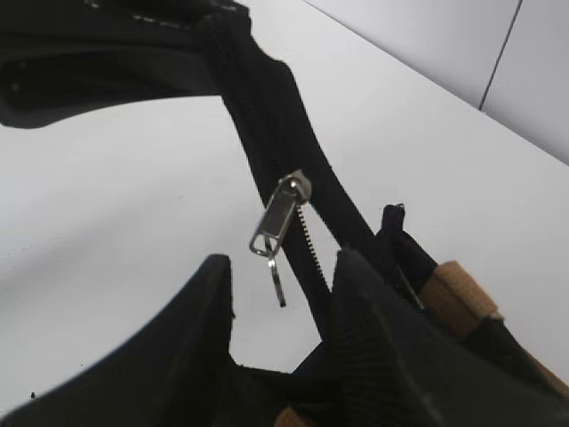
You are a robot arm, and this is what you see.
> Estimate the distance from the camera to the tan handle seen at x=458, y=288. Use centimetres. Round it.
By my estimate, the tan handle seen at x=458, y=288 is 18 cm from the camera.
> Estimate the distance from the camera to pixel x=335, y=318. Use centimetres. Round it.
By my estimate, pixel x=335, y=318 is 11 cm from the camera.
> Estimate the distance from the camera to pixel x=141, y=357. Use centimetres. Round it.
By my estimate, pixel x=141, y=357 is 7 cm from the camera.
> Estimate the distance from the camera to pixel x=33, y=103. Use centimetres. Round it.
By my estimate, pixel x=33, y=103 is 13 cm from the camera.
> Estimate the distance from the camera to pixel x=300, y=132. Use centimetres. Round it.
By my estimate, pixel x=300, y=132 is 13 cm from the camera.
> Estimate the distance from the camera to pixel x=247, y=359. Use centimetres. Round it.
By my estimate, pixel x=247, y=359 is 35 cm from the camera.
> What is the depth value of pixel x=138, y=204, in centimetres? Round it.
The range from the camera to pixel x=138, y=204 is 45 cm.
